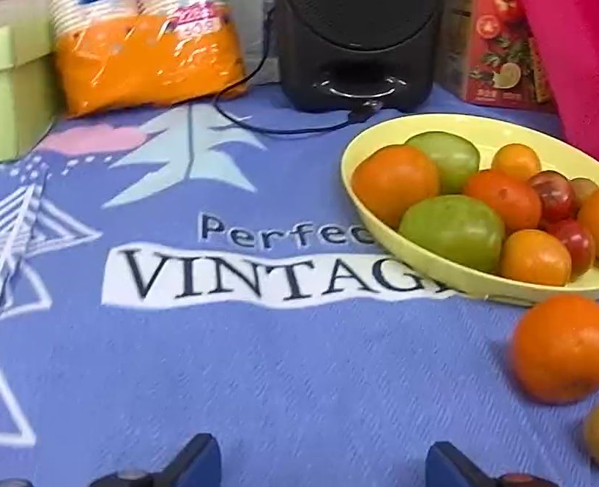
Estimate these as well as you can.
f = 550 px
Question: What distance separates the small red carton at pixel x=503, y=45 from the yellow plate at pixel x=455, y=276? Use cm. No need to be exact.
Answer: 28 centimeters

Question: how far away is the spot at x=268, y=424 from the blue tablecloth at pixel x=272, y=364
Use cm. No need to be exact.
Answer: 3 centimeters

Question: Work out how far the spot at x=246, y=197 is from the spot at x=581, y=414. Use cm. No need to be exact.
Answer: 20 centimeters

